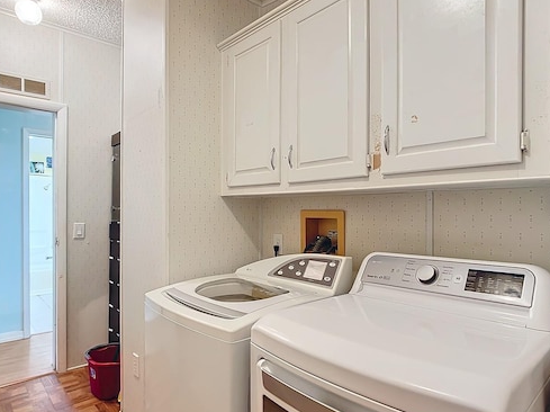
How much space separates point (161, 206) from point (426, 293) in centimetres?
127

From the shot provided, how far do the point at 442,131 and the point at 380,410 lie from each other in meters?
0.77

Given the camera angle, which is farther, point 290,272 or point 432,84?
point 290,272

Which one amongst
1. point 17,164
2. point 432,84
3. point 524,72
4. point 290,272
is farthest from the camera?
point 17,164

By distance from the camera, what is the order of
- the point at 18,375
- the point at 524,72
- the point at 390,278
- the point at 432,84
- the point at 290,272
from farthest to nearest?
the point at 18,375, the point at 290,272, the point at 390,278, the point at 432,84, the point at 524,72

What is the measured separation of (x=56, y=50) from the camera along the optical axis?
106 inches

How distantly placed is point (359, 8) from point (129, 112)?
56.1 inches

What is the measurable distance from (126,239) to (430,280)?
5.60 ft

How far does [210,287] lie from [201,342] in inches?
20.6

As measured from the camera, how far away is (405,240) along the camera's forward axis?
1.50m

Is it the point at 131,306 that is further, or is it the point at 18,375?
the point at 18,375

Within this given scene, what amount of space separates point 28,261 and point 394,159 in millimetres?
3891

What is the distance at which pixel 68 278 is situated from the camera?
2.74m

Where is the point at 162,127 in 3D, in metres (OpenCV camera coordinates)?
(-0.56, -0.39, 1.76)

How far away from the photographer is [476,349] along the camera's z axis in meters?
0.78

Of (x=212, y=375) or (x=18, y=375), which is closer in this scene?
(x=212, y=375)

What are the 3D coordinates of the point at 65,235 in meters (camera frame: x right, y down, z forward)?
(-1.61, 0.23, 2.73)

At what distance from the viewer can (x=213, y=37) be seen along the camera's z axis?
6.33 feet

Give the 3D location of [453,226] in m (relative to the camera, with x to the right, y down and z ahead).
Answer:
(0.70, 0.08, 1.36)

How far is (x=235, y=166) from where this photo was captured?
1.85 metres

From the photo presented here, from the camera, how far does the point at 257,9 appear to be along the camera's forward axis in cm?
216

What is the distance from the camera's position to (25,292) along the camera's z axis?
357 centimetres

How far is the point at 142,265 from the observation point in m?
1.94
